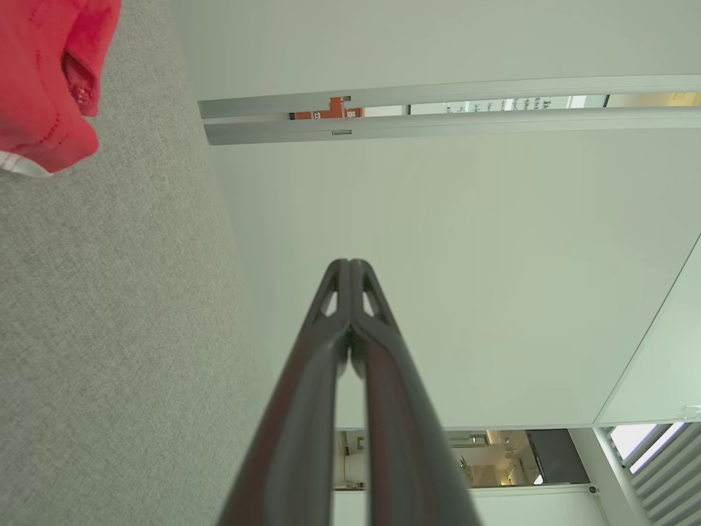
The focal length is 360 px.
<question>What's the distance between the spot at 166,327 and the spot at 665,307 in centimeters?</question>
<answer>107.0 cm</answer>
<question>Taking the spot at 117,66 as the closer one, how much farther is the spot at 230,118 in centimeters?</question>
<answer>41.1 cm</answer>
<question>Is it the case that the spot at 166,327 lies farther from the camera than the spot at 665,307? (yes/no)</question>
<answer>No</answer>
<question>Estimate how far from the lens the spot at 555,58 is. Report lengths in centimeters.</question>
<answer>54.5 cm</answer>
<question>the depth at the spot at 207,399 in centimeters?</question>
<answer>31.2 cm</answer>
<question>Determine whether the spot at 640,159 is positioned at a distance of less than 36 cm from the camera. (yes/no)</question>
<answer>No</answer>
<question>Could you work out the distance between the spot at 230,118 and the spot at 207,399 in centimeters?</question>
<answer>49.1 cm</answer>
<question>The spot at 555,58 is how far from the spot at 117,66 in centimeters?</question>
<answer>60.5 cm</answer>
